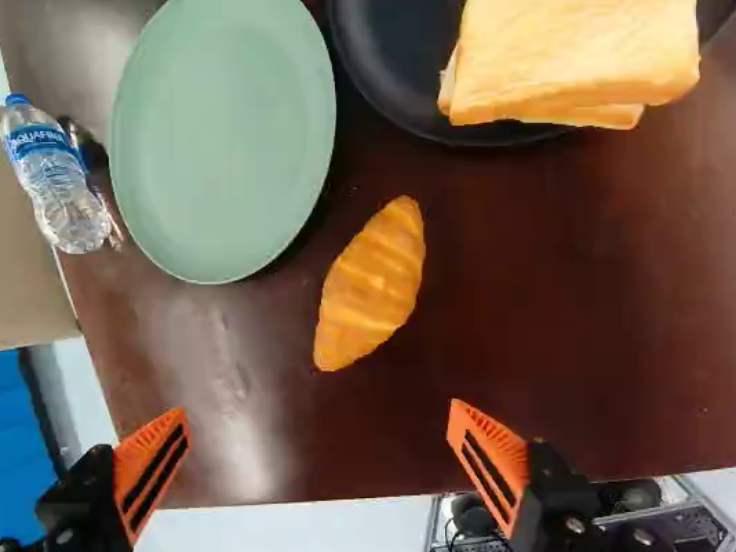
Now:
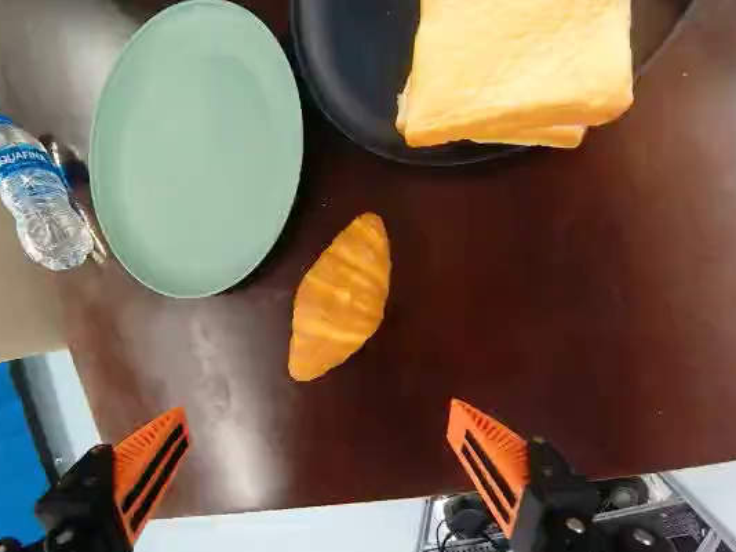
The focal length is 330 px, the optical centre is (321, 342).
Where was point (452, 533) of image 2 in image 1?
[460, 531]
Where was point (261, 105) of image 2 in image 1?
[291, 84]
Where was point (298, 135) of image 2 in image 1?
[330, 115]
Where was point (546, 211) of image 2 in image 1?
[594, 197]
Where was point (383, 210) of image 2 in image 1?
[420, 193]
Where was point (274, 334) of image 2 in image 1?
[298, 323]
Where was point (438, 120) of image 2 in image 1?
[486, 97]
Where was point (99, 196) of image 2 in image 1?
[119, 178]
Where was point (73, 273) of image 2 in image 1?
[90, 258]
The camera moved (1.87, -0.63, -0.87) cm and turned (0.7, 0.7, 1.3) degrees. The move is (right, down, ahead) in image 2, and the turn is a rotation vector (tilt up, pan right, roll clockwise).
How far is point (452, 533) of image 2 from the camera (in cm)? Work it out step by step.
In image 1: (460, 531)
Lens distortion: small
With the camera's turn undone = (460, 531) rotated by (-0.7, -0.7, -1.3) degrees = (461, 532)
Disparity in x = 461 - 452 = 9 px, too small to triangulate
Estimated depth ≈ 76.4 cm
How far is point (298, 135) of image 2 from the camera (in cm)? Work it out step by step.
In image 1: (330, 115)
Lens distortion: small
With the camera's turn undone = (330, 115) rotated by (-0.7, -0.7, -1.3) degrees = (321, 121)
Disparity in x = 321 - 298 = 23 px
Pixels from centre = 321 - 321 = 0 px
Depth = (focal length * move right - pixels from centre * move ahead) / disparity = (330 * 1.87 - 0 * (-0.87)) / 23 = (617.1 - 0) / 23 = 617.1 / 23 = 26.8 cm
